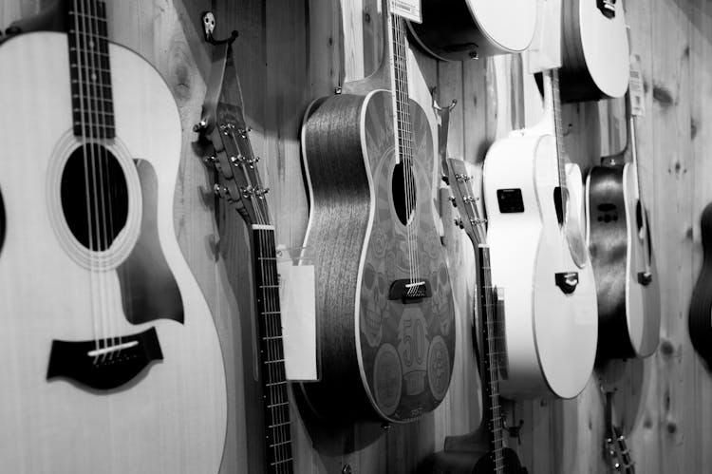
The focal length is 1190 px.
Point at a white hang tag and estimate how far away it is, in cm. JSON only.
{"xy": [298, 320], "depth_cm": 177.1}
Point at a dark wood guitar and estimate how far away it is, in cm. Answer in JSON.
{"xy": [622, 255], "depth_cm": 259.8}
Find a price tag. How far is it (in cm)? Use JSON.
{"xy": [636, 88], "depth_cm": 286.1}
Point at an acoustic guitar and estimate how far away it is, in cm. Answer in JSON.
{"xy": [540, 257], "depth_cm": 223.6}
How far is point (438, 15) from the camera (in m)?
2.08
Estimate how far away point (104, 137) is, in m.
1.53
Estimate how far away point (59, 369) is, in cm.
147.7
